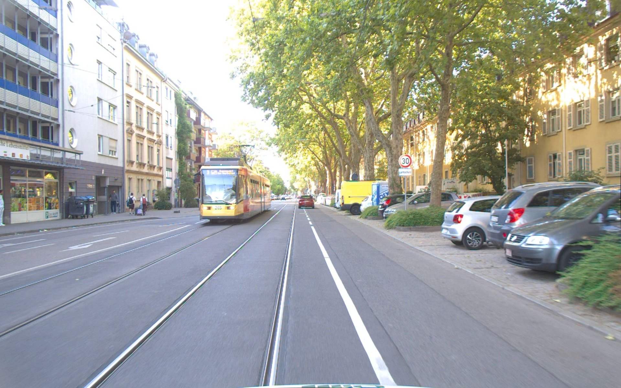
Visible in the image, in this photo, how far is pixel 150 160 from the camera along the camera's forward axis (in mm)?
54978

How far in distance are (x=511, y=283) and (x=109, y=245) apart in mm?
12709

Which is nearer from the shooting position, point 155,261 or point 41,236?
point 155,261

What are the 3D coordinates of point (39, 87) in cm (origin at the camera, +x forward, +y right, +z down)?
(3400, -1799, -641)

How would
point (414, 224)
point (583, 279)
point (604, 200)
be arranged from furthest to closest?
point (414, 224), point (604, 200), point (583, 279)

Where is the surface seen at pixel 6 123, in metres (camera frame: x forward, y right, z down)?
(31.00, -18.32, -3.81)

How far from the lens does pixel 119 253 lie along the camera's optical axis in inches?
559

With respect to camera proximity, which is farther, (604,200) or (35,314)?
(604,200)

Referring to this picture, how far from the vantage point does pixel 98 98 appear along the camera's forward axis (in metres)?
40.5

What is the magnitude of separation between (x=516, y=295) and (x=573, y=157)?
28.3m

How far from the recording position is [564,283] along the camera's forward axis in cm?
819

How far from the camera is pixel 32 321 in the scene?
6471 millimetres

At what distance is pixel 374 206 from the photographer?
108 feet

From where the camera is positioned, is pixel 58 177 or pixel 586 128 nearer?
pixel 586 128

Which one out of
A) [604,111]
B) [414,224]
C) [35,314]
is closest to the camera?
[35,314]

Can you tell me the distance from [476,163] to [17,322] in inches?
1424

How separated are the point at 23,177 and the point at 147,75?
87.9 ft

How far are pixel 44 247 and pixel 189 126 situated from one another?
53313 mm

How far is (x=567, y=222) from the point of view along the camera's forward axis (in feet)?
31.1

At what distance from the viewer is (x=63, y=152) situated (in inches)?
1349

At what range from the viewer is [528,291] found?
860 centimetres

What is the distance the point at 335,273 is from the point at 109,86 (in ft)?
127

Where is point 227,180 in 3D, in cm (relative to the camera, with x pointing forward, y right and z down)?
(2756, -464, -53)
